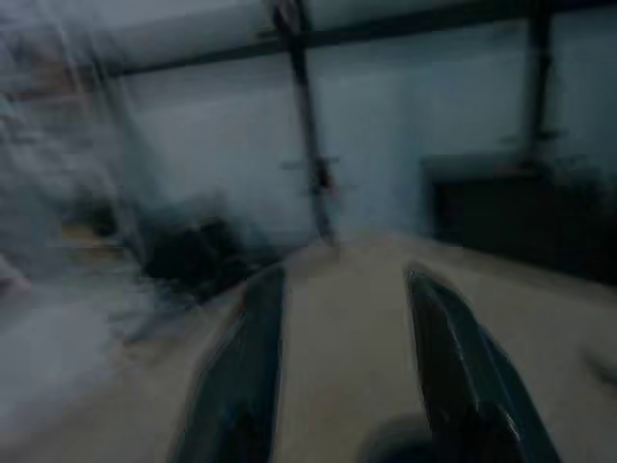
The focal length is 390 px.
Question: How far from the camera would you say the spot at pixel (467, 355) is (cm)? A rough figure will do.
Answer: 7 cm.

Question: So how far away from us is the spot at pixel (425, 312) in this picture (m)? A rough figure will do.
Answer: 0.09 m.

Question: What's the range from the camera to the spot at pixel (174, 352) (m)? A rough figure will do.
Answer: 0.50 m.

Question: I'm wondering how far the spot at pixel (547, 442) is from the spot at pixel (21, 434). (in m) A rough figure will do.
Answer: 0.52 m.

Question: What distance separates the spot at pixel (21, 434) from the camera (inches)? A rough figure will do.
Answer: 16 in.

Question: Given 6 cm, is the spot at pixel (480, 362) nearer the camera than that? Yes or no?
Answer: No.

